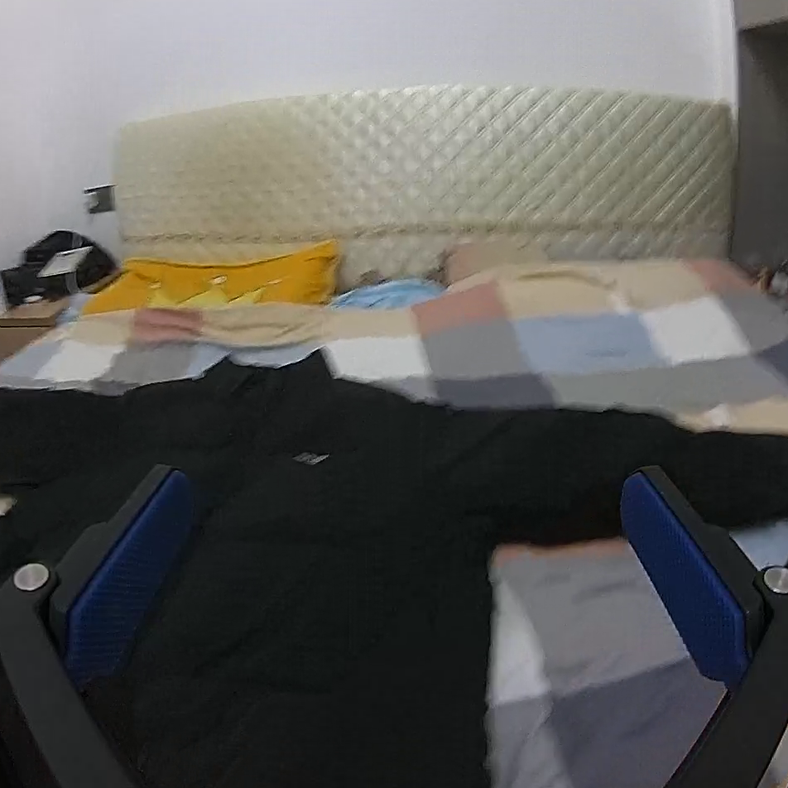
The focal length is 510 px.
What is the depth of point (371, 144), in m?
1.223
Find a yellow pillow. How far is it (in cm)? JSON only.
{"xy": [303, 275], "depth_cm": 115.4}
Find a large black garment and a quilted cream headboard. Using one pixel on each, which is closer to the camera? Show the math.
Large black garment: at (298, 697), depth ≈ 27.8 cm
Quilted cream headboard: at (400, 174), depth ≈ 123.7 cm
Depths: 27.8 < 123.7
Answer: large black garment
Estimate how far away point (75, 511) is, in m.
0.465
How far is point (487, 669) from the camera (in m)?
0.302
